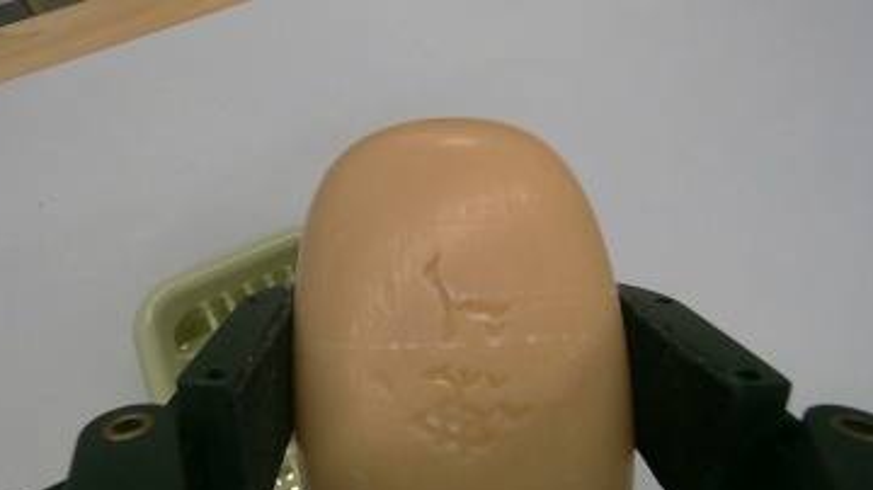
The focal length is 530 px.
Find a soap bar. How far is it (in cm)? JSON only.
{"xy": [464, 372], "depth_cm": 7.3}
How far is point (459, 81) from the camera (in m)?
0.276
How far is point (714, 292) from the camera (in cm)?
22.3
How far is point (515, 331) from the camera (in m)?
0.075
